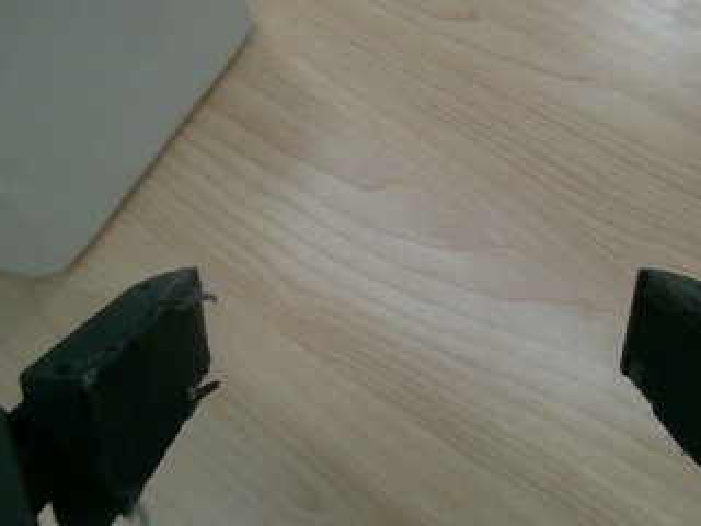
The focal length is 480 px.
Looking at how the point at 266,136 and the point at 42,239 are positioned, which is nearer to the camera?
the point at 42,239

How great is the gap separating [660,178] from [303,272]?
0.548 feet

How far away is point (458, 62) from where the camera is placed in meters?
0.23

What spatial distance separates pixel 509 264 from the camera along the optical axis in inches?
7.99

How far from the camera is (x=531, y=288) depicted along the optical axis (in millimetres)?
200

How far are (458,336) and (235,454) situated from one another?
102 mm

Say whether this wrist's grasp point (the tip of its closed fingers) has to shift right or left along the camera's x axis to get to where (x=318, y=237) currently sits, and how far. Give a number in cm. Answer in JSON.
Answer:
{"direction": "left", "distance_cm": 2.8}

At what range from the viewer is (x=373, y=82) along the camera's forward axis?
224 millimetres

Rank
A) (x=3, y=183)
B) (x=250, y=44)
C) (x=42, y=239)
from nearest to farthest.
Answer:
(x=3, y=183)
(x=42, y=239)
(x=250, y=44)

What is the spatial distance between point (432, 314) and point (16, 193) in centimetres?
15.5

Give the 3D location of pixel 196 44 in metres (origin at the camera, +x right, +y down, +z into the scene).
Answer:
(-0.062, -0.088, 0.196)

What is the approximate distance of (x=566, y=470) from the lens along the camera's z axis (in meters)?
0.18

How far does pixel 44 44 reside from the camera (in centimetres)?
14.0

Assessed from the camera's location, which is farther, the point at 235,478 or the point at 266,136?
the point at 266,136

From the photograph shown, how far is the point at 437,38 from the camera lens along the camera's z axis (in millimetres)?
228

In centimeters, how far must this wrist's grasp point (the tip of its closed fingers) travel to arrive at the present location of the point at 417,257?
9.5

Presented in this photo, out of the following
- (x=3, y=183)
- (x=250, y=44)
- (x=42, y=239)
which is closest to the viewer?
(x=3, y=183)

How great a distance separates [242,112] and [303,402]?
0.436 ft

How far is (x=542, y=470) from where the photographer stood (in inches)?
7.27

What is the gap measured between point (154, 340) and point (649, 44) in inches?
10.23

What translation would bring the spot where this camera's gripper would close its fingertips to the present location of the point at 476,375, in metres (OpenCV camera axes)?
(0.037, 0.040, 0.082)

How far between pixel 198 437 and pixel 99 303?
0.07 m

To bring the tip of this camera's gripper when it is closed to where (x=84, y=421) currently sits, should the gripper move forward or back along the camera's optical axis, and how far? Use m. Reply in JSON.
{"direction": "back", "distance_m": 0.050}

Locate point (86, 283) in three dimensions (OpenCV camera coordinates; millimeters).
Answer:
(-112, 9, 209)

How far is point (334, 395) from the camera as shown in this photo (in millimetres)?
194

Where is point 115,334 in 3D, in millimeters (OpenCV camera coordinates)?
(-34, 10, 70)

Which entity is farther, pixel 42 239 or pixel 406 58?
pixel 406 58
